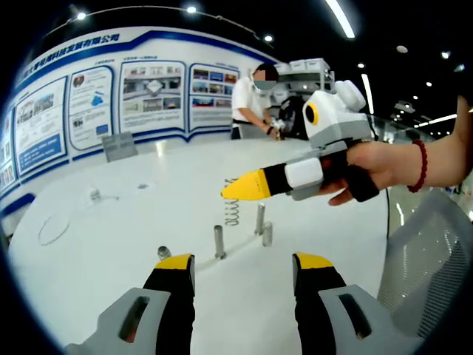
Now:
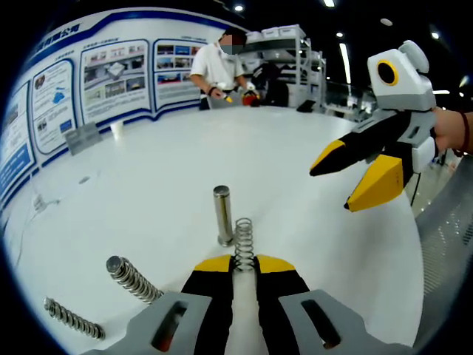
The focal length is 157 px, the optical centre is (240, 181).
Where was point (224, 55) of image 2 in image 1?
[257, 90]
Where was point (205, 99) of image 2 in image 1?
[237, 128]
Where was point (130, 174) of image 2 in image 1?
[188, 190]
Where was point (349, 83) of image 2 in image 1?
[372, 113]
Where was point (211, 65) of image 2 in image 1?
[244, 97]
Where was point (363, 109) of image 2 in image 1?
[386, 140]
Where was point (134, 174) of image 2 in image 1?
[192, 190]
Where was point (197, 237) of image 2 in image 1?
[243, 229]
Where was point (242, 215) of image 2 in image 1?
[267, 221]
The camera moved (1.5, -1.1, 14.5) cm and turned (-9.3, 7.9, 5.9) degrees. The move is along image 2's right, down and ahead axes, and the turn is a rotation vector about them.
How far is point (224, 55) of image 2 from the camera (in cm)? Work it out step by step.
Match in image 1: (257, 90)
Lens distortion: too large to triangulate
Depth by eye ~ 106.0 cm
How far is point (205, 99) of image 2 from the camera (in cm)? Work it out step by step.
Match in image 1: (237, 128)
Lens distortion: too large to triangulate
Depth by eye ~ 122.2 cm
